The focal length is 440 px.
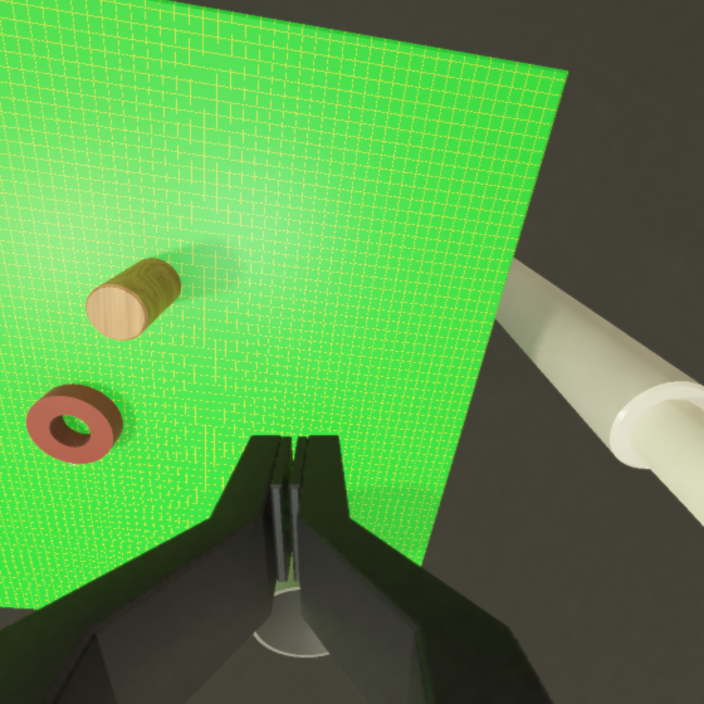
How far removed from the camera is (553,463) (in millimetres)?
1479

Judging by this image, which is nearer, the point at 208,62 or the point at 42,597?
the point at 208,62

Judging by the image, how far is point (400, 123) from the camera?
28.7 centimetres

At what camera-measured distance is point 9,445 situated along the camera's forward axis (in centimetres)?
38.8

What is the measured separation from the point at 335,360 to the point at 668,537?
74.13 inches

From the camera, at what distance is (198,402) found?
37.4 cm

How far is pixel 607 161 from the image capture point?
1.075 meters

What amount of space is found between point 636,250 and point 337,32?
1.188m

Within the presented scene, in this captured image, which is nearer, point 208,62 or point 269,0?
point 208,62

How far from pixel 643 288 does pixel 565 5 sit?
0.717 meters

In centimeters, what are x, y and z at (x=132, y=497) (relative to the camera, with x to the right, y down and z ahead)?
(-20.7, 13.7, 41.7)

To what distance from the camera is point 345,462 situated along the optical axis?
0.406 m

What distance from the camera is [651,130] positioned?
3.435ft

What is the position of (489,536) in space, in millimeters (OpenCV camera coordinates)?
(504, 674, 1619)

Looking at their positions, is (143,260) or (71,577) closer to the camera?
(143,260)

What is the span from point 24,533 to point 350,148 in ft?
1.536

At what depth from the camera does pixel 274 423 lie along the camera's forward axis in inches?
15.16
